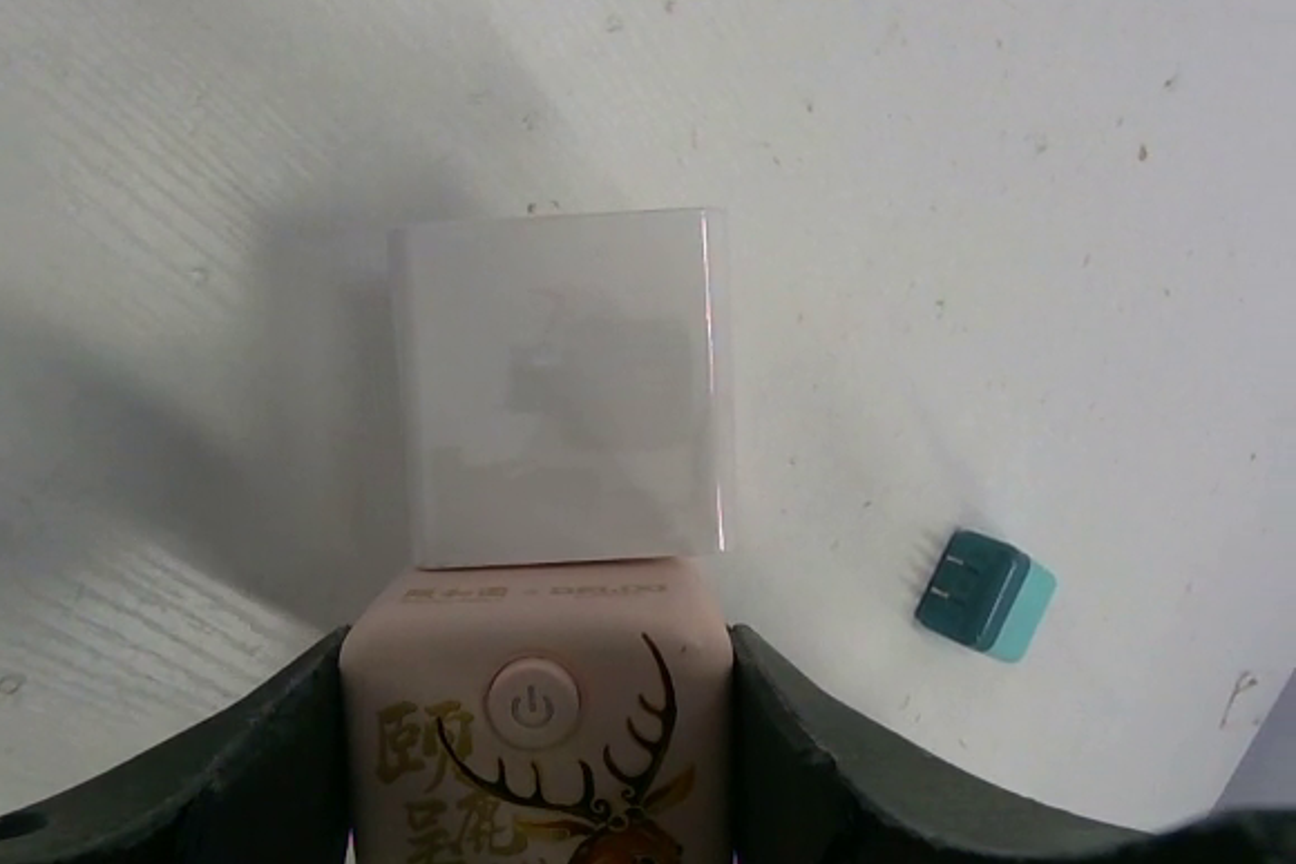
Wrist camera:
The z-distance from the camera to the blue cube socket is 31.5 centimeters.
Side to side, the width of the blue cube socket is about 4.6 centimeters.
